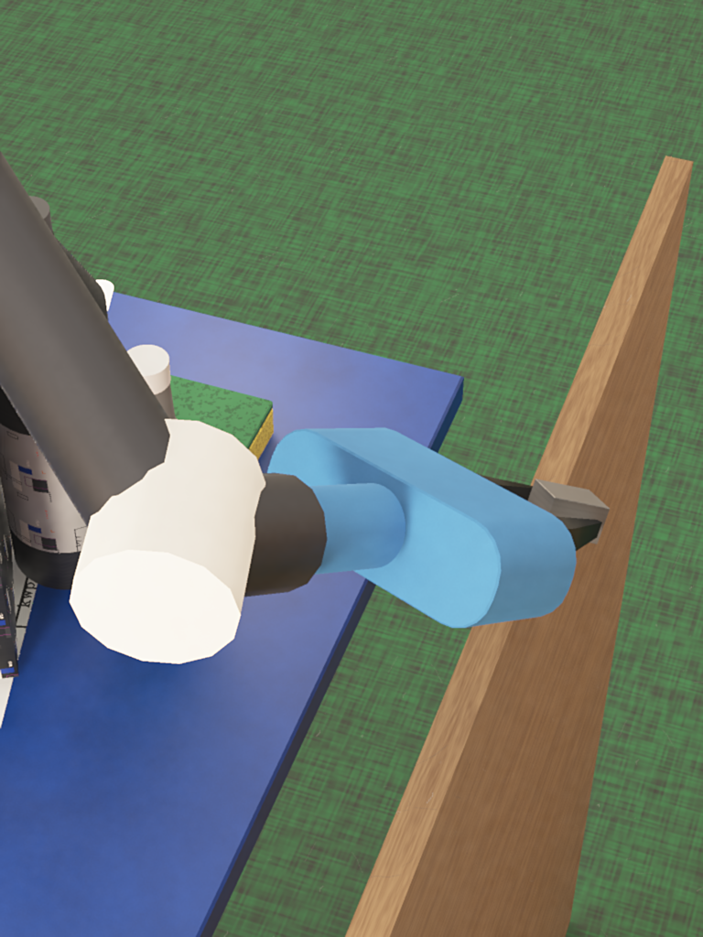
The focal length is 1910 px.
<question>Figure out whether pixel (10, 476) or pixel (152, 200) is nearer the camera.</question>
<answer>Pixel (10, 476)</answer>
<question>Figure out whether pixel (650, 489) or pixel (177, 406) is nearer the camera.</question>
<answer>Pixel (177, 406)</answer>
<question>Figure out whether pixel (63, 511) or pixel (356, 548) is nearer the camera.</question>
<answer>Pixel (356, 548)</answer>
